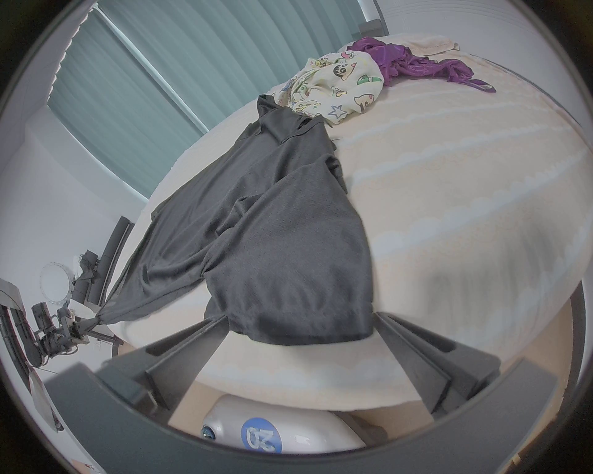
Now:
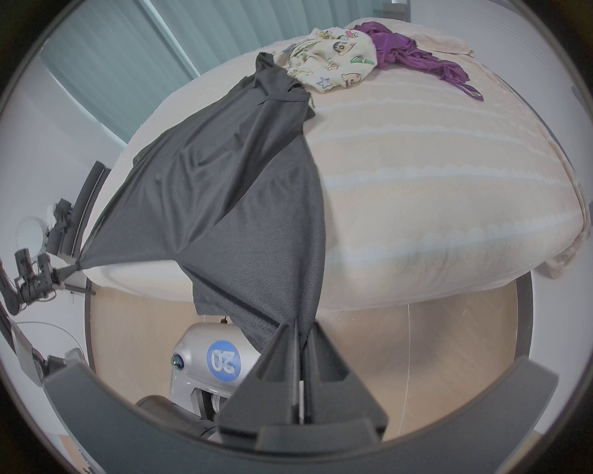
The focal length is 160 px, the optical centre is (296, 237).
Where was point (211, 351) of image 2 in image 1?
[246, 429]
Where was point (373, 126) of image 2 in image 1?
[414, 149]
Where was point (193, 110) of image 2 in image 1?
[204, 166]
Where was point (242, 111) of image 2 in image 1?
[252, 160]
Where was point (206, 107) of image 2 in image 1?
[215, 161]
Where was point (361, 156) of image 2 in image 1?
[418, 194]
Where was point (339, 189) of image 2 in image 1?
[405, 248]
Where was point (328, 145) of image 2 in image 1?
[369, 185]
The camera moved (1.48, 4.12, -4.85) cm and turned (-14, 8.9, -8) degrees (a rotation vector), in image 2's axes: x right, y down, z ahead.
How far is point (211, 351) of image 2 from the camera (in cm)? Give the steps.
Match in image 1: (246, 429)
Lens distortion: too large to triangulate
Depth by eye ≈ 30.3 cm
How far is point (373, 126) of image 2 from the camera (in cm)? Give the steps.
Match in image 1: (414, 149)
Lens distortion: too large to triangulate
Depth by eye ≈ 17.4 cm
